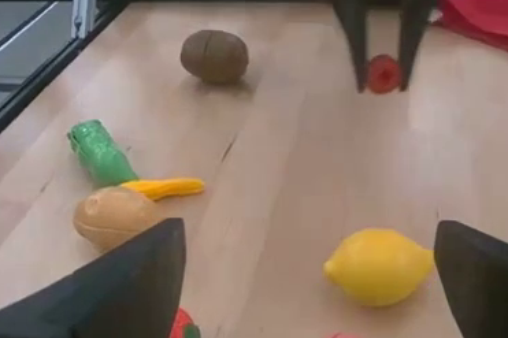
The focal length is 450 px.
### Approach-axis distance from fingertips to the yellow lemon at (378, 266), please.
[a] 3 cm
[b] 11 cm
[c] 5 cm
b

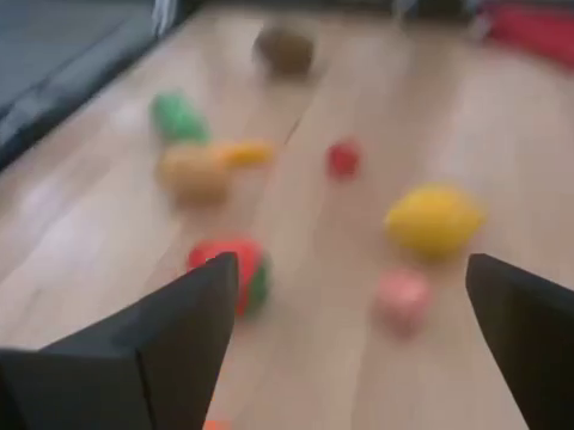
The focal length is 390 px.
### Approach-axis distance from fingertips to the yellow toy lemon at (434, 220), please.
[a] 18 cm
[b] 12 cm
b

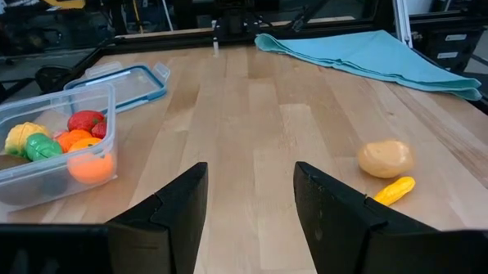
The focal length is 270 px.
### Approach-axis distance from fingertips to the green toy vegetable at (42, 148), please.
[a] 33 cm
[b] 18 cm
b

